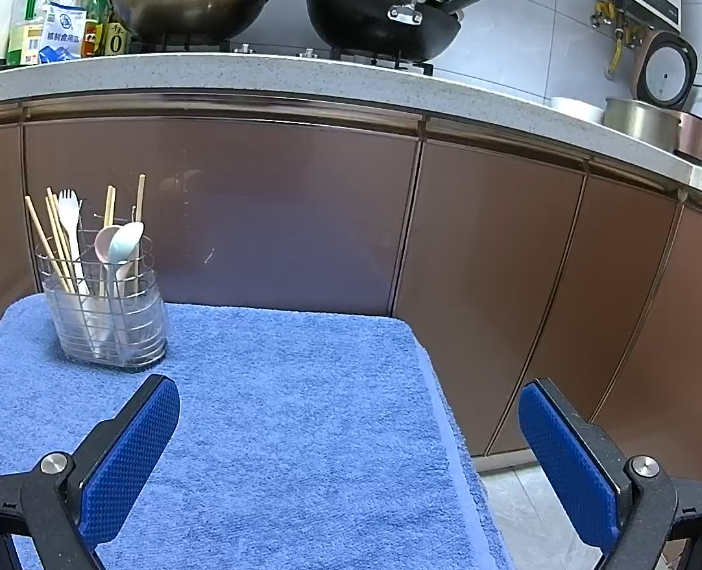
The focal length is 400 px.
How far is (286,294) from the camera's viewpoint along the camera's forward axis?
0.56 m

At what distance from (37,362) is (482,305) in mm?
638

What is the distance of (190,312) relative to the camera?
1.693 feet

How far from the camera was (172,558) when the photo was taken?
8.63 inches

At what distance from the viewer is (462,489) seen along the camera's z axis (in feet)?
1.03

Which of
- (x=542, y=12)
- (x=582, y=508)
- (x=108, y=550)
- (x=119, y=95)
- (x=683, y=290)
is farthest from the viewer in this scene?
(x=542, y=12)

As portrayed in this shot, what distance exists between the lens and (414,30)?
588mm

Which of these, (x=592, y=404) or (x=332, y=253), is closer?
(x=332, y=253)

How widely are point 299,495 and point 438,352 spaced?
0.40 metres

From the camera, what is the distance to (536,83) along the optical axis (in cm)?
99.1

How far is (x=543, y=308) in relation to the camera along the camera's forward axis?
642 mm

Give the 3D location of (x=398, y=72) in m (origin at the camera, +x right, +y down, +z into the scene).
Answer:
(0.057, -0.255, 0.432)

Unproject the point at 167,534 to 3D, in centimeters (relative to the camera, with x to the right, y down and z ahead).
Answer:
(-13.7, 19.0, 23.6)

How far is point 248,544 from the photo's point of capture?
24.6 centimetres

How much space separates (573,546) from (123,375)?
0.98 meters

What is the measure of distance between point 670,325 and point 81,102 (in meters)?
1.09

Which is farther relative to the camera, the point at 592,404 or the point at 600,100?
the point at 600,100

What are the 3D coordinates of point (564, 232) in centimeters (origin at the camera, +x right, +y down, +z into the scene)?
(34.8, -8.2, 58.1)

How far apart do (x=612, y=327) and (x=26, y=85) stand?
3.611 ft

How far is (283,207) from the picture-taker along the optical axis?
501 millimetres

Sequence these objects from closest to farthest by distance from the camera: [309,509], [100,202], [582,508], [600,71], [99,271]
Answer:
[582,508], [309,509], [99,271], [100,202], [600,71]

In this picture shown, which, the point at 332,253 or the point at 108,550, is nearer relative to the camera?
the point at 108,550

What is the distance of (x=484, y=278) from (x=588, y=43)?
1.00m
